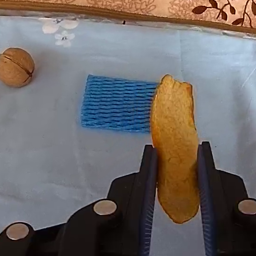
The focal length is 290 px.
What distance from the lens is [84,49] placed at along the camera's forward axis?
0.987 feet

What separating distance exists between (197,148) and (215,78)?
0.206m

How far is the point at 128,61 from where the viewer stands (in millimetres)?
303

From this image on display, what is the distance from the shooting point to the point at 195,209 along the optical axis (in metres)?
0.114

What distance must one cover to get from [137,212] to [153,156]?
34 mm

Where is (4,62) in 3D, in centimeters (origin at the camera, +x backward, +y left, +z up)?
(-24.0, 11.3, 5.4)

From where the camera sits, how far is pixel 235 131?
0.264 meters

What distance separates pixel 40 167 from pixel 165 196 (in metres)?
0.129

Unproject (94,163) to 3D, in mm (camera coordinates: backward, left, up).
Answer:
(-226, 27, -28)

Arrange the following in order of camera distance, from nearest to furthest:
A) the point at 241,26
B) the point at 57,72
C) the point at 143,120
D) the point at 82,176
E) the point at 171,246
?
the point at 171,246 → the point at 82,176 → the point at 143,120 → the point at 57,72 → the point at 241,26

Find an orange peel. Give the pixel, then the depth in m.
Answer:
(174, 139), 0.127 m

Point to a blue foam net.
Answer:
(114, 108)

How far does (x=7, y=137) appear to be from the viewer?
0.226m

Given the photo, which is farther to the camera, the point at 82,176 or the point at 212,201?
the point at 82,176

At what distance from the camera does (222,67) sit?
12.52 inches

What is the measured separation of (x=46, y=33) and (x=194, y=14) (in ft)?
0.801

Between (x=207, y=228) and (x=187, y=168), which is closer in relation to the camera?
(x=207, y=228)

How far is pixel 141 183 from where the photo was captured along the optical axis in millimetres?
97

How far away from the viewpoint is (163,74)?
299 mm
